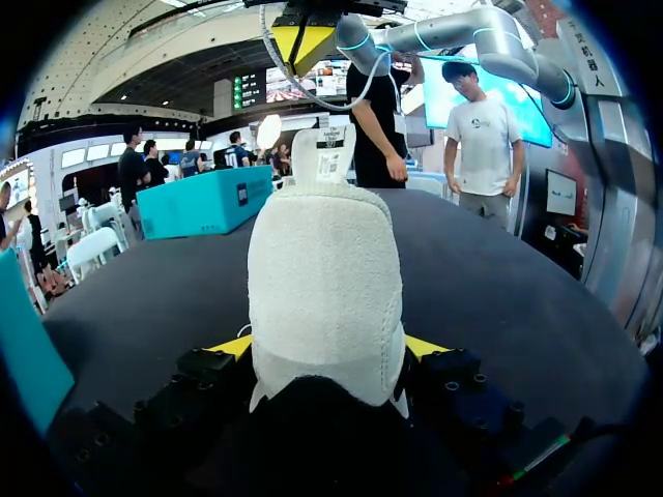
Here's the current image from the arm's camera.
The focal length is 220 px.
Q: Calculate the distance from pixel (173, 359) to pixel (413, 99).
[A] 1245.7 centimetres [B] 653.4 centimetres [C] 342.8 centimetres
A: [B] 653.4 centimetres
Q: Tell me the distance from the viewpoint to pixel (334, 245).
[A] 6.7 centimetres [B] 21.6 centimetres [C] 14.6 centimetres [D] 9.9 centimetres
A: [A] 6.7 centimetres
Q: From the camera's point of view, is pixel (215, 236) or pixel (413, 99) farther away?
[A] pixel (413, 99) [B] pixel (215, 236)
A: [A] pixel (413, 99)
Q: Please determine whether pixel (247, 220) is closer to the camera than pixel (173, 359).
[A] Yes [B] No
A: [B] No
